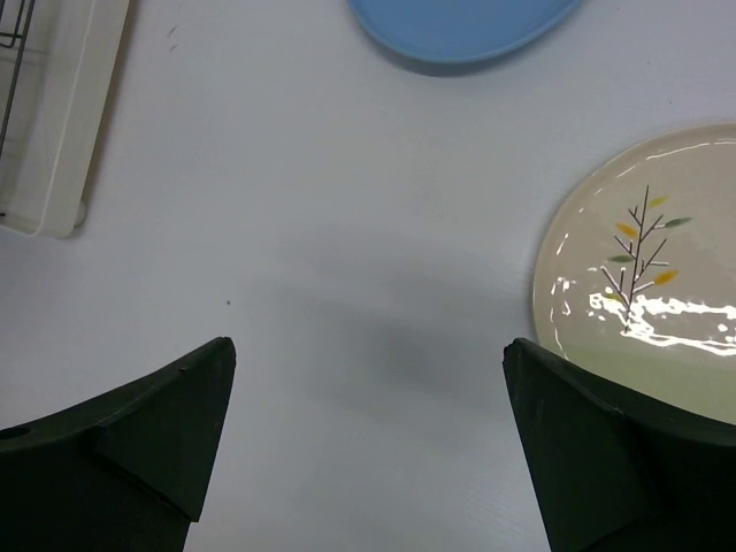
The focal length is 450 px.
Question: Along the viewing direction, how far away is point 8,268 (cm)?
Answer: About 49 cm from the camera.

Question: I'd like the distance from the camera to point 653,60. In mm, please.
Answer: I'd estimate 292 mm.

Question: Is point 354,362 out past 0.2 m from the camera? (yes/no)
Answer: Yes.

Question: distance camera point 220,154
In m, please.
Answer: Roughly 0.40 m from the viewpoint.

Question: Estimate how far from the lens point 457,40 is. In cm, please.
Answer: Looks like 33 cm.

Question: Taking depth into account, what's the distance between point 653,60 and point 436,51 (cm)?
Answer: approx 14 cm

